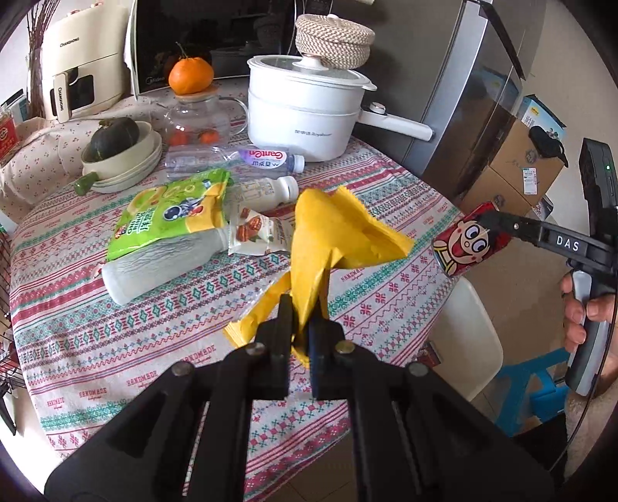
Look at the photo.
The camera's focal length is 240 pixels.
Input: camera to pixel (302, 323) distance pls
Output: It's roughly 9.2 centimeters from the lens.
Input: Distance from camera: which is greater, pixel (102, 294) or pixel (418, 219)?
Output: Pixel (418, 219) is deeper.
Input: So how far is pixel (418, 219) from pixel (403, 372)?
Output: Around 38.6 centimeters.
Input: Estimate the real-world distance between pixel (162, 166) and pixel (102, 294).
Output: Close to 25.7 centimeters.
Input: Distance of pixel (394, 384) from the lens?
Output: Somewhere near 6.4 centimeters.
